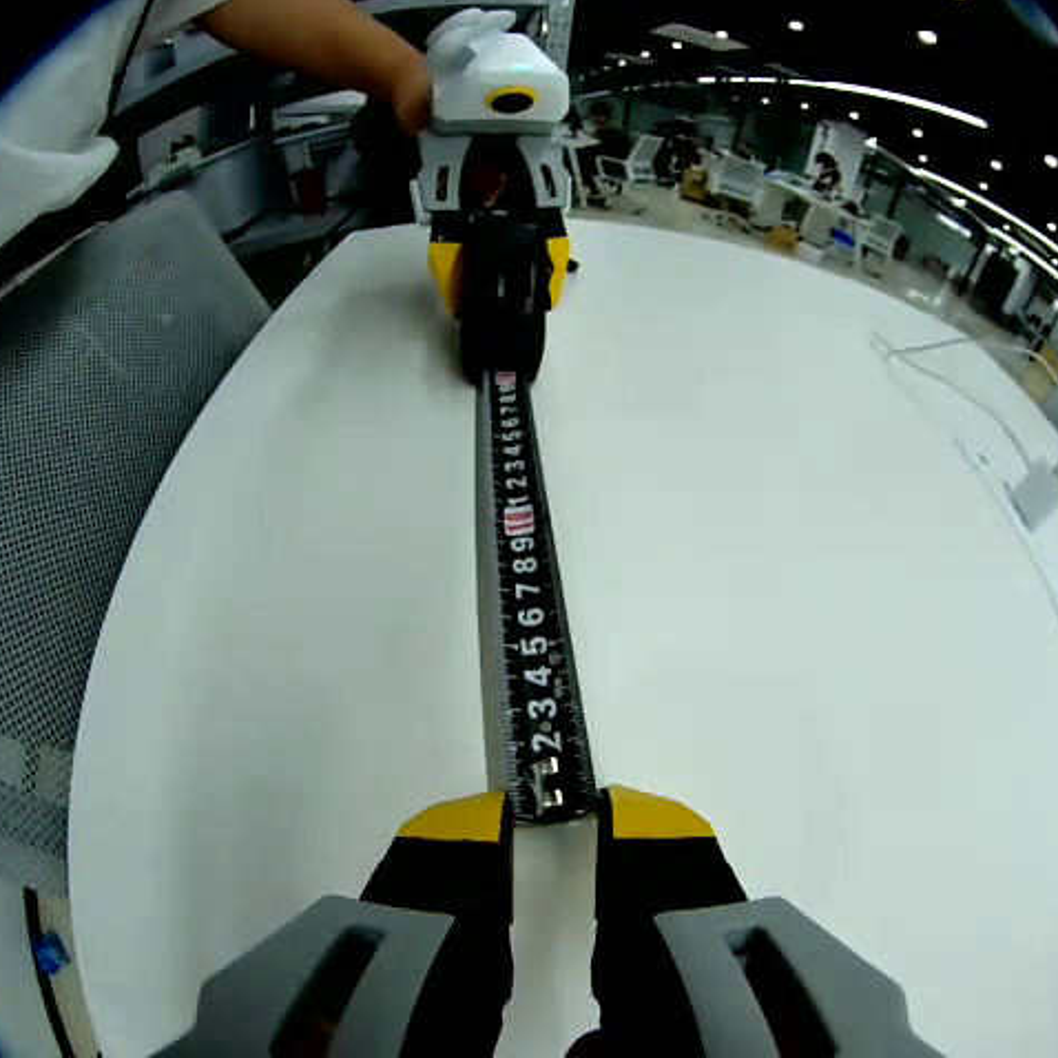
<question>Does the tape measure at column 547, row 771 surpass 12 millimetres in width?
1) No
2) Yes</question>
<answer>2)</answer>
